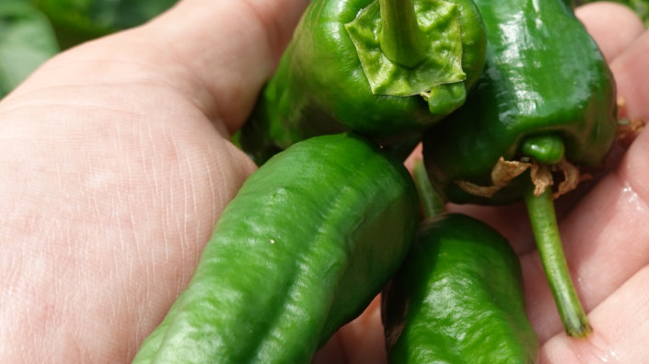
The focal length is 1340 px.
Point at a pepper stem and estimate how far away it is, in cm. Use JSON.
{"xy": [555, 261], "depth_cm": 26.1}
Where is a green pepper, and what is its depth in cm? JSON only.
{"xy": [527, 109], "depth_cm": 26.0}
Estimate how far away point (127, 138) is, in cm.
27.4
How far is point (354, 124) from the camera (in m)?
0.256
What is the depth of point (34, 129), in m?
0.270
